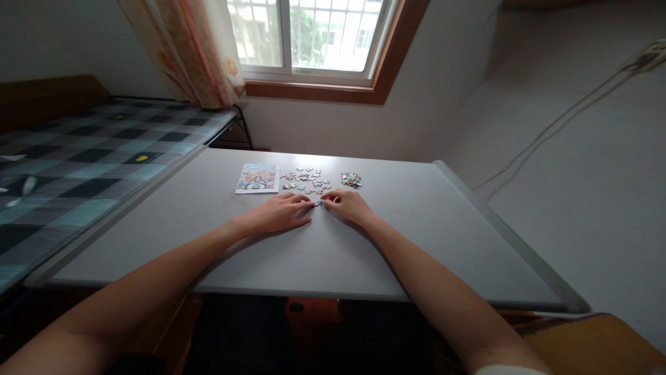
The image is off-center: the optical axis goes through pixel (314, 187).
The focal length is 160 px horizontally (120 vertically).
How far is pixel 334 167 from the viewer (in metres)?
0.515

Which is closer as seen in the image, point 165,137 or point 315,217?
point 315,217

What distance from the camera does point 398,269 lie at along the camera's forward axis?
26.6 cm

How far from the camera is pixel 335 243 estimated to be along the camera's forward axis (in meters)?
0.325

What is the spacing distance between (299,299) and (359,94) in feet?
5.021

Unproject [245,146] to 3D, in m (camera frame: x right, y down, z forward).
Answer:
(-0.496, -0.398, 1.190)

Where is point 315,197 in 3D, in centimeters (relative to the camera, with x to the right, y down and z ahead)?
(0.4, 3.4, 40.8)

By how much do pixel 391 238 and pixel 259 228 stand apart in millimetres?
226

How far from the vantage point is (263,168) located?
492mm

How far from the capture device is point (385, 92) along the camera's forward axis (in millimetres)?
1005

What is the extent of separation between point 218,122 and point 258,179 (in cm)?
75.6

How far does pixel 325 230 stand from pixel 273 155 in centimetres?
37.5

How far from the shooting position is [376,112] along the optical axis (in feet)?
3.595

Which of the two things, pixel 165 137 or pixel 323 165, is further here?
pixel 165 137

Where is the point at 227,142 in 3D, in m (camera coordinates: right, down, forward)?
(-0.523, -0.362, 0.999)

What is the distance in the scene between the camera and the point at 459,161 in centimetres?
120.1

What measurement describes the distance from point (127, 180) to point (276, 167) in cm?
48.3

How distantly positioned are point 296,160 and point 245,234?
346mm

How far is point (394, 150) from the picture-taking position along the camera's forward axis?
1.207 meters

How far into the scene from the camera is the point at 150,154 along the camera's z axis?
67.4 centimetres

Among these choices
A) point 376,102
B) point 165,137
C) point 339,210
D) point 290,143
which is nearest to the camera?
point 339,210

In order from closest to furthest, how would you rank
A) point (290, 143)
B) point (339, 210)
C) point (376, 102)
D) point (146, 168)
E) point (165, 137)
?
point (339, 210) < point (146, 168) < point (165, 137) < point (376, 102) < point (290, 143)
